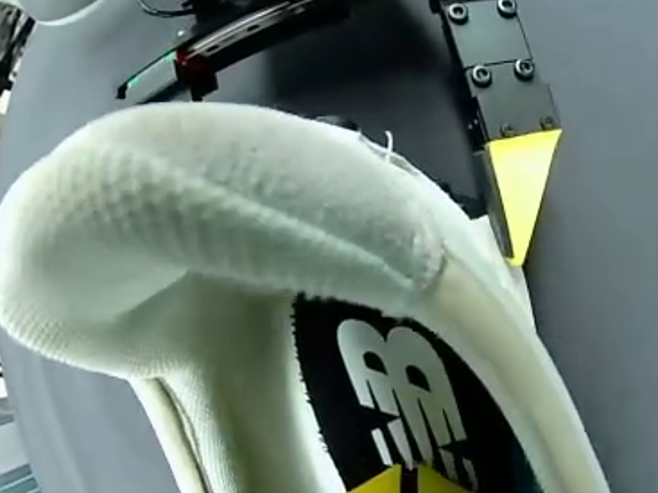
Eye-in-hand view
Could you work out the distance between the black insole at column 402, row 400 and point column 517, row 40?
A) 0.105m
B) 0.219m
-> A) 0.105m
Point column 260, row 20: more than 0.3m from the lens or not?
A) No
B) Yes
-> A) No
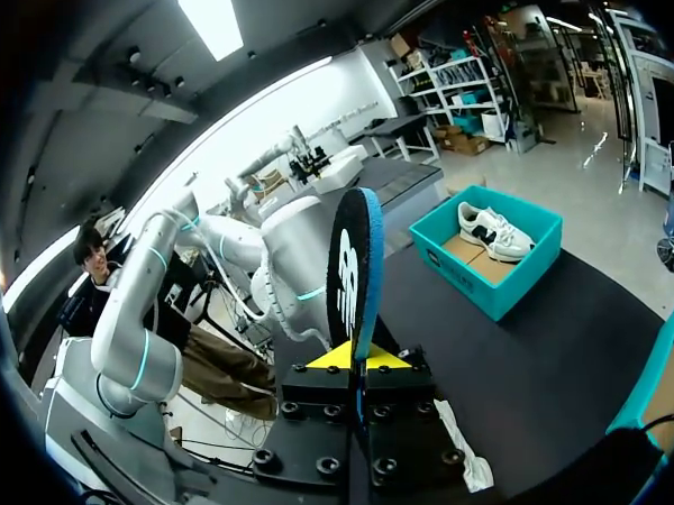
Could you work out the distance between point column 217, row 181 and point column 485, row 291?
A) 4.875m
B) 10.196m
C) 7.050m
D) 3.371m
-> A) 4.875m
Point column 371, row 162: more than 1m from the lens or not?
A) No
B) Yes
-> B) Yes
